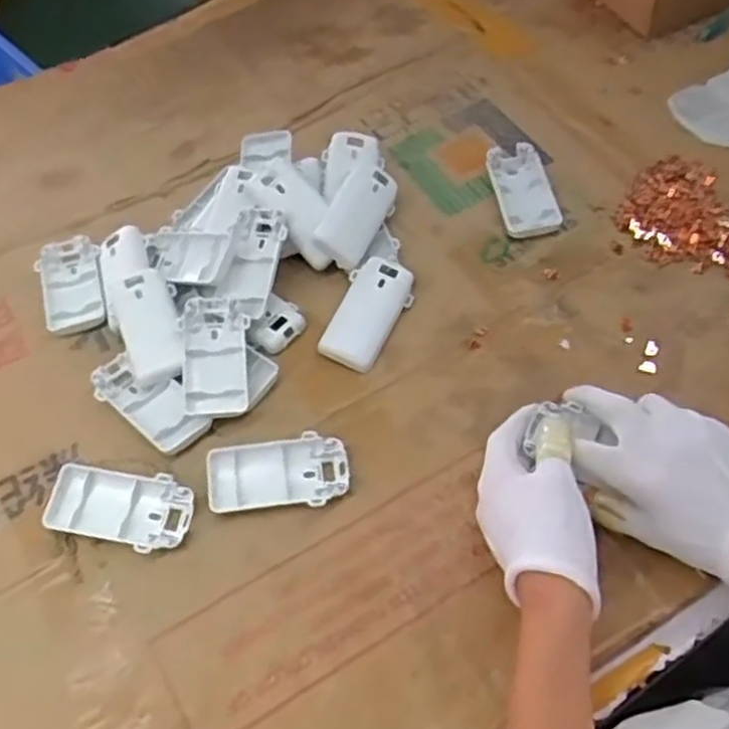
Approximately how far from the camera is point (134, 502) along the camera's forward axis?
1.718 feet

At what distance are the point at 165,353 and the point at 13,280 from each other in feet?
0.533

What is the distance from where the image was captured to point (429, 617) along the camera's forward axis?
0.493 metres

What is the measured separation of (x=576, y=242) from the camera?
0.616 meters

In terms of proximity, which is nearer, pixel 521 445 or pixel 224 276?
pixel 521 445

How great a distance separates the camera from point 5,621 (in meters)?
0.497

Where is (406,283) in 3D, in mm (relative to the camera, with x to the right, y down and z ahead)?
(33, -63, 600)

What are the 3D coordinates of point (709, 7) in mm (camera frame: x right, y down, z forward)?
(323, -334, 721)

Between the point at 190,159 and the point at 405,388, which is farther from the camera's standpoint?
the point at 190,159

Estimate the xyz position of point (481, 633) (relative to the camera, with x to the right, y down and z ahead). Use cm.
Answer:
(7.3, 16.9, 48.8)

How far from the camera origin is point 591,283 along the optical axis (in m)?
0.600

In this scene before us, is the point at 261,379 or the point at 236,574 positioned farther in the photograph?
the point at 261,379

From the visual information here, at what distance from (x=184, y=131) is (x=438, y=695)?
1.755ft

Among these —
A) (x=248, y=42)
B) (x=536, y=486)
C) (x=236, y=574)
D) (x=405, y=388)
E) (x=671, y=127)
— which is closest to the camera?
(x=536, y=486)

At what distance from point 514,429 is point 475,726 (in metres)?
0.184

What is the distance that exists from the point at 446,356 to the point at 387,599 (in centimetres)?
18.4

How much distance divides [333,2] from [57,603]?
0.601m

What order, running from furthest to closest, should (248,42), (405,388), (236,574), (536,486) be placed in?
1. (248,42)
2. (405,388)
3. (236,574)
4. (536,486)

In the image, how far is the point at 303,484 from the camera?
1.750ft

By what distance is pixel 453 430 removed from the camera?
557mm

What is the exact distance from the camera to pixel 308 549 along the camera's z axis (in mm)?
518

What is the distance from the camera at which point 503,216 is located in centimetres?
63.3

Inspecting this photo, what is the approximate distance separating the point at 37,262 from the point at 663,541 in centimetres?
51.3
